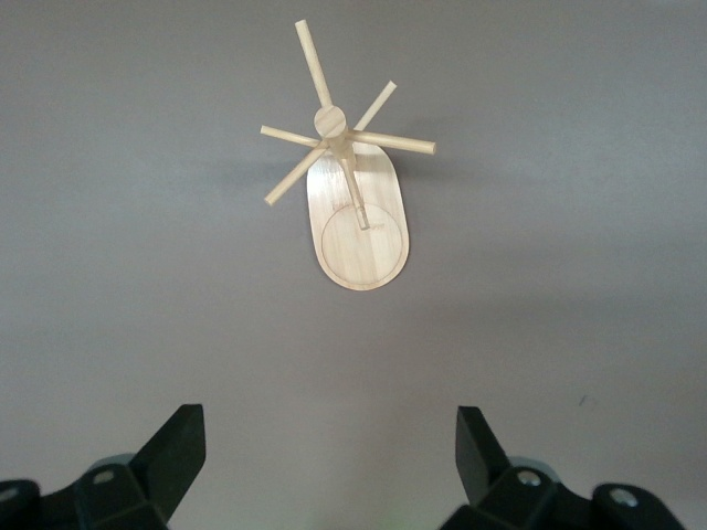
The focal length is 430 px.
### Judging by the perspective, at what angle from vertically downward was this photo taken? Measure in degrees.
8°

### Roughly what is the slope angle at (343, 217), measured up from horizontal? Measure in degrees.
1°

